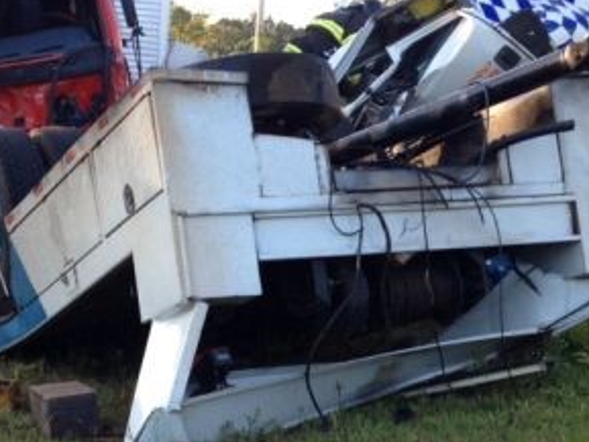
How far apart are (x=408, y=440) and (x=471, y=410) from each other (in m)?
0.56

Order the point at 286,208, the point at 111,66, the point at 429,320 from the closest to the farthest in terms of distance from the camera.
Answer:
the point at 286,208 → the point at 429,320 → the point at 111,66

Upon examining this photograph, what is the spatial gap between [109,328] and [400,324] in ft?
5.05

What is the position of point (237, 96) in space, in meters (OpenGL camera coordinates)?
(-0.20, 0.43, -4.88)

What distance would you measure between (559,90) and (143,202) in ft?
5.61

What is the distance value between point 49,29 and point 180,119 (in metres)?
3.78

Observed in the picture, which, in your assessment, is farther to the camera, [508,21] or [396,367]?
[508,21]

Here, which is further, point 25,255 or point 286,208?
point 25,255

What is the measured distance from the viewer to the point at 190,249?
185 inches

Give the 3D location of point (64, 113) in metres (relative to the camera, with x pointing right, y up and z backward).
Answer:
(-1.32, 0.62, -8.03)

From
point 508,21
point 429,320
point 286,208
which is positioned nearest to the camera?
point 286,208

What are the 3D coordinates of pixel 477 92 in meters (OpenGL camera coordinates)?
(0.68, 0.48, -5.24)

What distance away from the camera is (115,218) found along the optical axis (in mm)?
5220

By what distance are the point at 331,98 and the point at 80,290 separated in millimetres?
1280

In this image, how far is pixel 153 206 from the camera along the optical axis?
191 inches

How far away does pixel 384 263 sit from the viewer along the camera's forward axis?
5.46 meters

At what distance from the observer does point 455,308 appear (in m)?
5.78

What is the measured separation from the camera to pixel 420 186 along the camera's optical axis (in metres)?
5.31

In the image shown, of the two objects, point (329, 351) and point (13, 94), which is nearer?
point (329, 351)

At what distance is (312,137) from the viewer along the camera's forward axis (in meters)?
5.49

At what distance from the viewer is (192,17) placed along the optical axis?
170 ft

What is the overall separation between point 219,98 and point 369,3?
483cm

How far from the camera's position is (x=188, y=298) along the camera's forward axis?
4.69 meters
